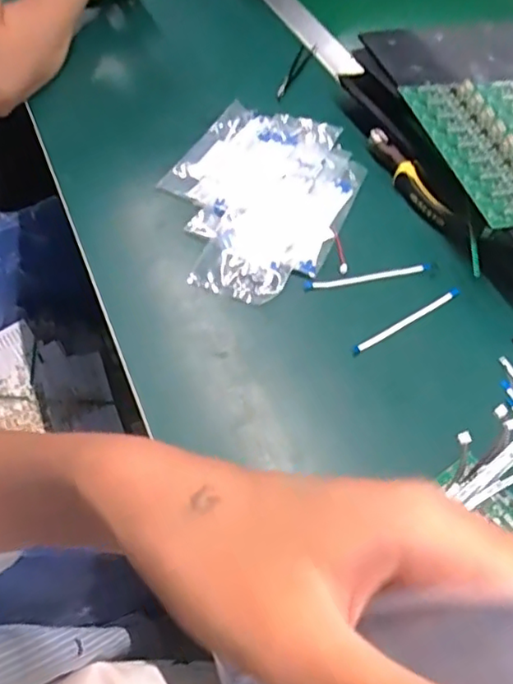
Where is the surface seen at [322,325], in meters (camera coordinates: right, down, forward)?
(0.054, -0.014, 0.488)

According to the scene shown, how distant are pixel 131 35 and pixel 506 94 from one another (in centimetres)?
45.8

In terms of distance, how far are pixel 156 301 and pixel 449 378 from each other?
0.809 feet

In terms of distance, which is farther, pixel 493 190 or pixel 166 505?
pixel 493 190

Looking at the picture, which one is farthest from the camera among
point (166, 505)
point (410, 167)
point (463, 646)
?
point (410, 167)

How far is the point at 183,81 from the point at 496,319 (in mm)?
497

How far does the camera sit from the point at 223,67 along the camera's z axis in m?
0.769

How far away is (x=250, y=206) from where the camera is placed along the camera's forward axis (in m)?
0.555

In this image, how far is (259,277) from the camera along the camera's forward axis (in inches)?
20.10

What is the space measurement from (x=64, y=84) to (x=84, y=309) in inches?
11.91

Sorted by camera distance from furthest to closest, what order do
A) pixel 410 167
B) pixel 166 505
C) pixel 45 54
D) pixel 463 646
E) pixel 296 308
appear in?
pixel 45 54 → pixel 410 167 → pixel 296 308 → pixel 166 505 → pixel 463 646

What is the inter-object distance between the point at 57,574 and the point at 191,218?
0.371m

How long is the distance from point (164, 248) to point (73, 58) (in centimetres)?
31.6

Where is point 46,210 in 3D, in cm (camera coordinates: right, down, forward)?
(-25.9, -16.3, 73.8)

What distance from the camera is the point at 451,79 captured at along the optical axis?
0.615 meters

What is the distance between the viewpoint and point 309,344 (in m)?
0.476

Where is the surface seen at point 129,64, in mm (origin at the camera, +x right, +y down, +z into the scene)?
(-157, -342, 742)

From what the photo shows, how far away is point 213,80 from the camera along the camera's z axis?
2.509 ft

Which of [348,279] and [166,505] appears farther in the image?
[348,279]

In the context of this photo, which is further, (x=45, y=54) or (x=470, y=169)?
(x=45, y=54)

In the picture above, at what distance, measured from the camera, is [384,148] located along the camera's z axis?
1.962 feet

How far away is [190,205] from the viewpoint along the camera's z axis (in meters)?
0.561

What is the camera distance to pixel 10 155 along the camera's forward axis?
0.843 meters
